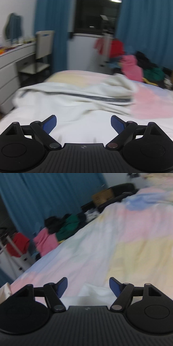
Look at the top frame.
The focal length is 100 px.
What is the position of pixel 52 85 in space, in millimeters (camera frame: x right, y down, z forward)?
(-186, -7, 525)

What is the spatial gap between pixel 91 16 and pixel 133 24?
2.461 feet

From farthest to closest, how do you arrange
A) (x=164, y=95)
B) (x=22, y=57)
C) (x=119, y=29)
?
1. (x=119, y=29)
2. (x=22, y=57)
3. (x=164, y=95)

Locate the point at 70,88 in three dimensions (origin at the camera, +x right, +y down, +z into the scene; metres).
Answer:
(-0.081, 0.012, 0.503)

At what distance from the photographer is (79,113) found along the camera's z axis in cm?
35.6

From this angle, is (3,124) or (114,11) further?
(114,11)

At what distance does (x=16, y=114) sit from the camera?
1.026ft

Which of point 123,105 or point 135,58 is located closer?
point 123,105

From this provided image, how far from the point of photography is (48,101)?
385 millimetres

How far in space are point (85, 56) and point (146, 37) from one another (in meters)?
1.161

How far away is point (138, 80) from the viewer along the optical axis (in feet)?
3.553

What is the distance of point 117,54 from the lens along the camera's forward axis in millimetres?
1262

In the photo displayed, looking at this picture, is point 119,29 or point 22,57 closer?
point 22,57

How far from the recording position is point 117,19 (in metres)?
1.241

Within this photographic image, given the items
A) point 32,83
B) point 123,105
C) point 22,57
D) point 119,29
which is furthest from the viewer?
point 32,83

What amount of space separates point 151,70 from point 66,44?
4.698 ft

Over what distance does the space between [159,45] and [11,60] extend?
2201mm

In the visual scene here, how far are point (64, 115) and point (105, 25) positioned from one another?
1.015 meters

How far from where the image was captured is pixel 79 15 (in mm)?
1499

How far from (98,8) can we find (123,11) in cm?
48.0

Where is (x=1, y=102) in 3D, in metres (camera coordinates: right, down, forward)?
(-0.965, 0.167, 0.800)

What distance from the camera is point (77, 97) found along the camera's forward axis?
42.7 centimetres

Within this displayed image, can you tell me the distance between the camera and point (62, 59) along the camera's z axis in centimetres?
177.6
